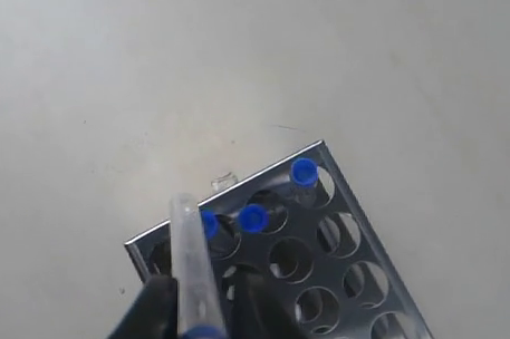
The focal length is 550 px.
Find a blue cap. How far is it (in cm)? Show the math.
Position in the image: (304, 170)
Edge pixels: (304, 158), (304, 186)
Span in pixels = 186 − 158 = 28 px
Physical span ≈ 1.2 cm
Depth = focal length × physical span / span in pixels = 550 × 1.2 / 28 = 23.6 cm
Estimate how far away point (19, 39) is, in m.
0.36
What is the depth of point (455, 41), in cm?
37.2
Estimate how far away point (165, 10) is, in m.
0.37
